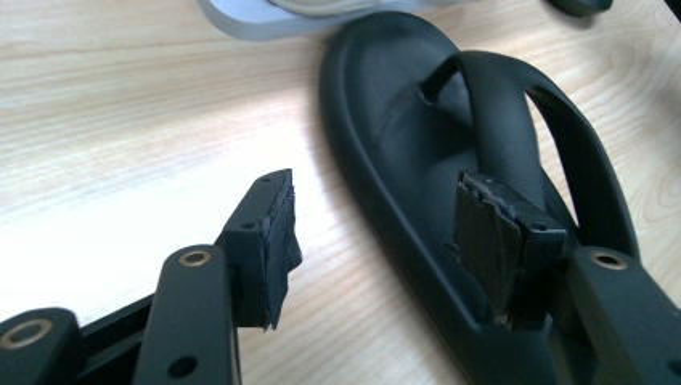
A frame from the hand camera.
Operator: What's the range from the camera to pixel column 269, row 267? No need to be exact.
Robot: 8 centimeters, roughly.
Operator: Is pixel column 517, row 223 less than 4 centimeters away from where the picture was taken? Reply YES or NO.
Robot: NO
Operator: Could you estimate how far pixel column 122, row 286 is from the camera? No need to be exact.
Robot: Maybe 13 centimeters.
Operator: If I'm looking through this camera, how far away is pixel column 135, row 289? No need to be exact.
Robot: Its depth is about 13 centimeters.
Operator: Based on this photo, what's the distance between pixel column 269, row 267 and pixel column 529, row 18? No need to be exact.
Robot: Approximately 33 centimeters.
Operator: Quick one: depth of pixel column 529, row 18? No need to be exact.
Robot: Looks like 30 centimeters.
